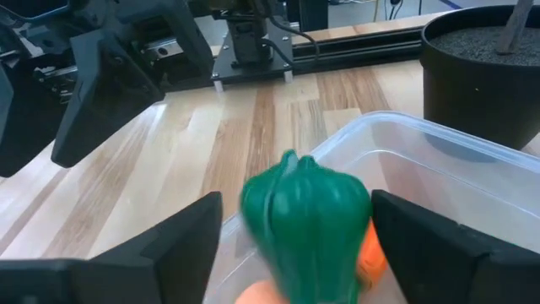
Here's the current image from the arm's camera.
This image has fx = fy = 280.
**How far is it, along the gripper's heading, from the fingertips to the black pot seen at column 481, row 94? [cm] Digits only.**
10.0

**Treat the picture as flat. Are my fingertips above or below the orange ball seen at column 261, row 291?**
above

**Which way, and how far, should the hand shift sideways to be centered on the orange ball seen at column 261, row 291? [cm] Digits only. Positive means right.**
-1.4

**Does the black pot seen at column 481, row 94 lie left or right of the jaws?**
right

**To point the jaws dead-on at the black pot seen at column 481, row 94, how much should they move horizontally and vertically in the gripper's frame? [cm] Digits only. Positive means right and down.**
[13.8, -2.7]

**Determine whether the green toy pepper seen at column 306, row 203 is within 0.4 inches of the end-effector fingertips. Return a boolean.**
false

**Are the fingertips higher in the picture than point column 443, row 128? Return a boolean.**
false

